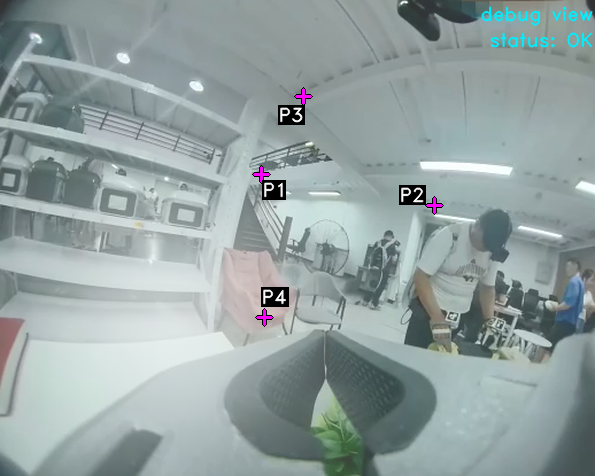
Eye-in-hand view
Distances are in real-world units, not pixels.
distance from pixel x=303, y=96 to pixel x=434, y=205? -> about 4.45m
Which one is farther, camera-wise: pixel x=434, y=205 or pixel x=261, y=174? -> pixel x=261, y=174
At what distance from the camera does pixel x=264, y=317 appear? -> about 1.45m
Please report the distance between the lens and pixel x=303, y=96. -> about 1.86m
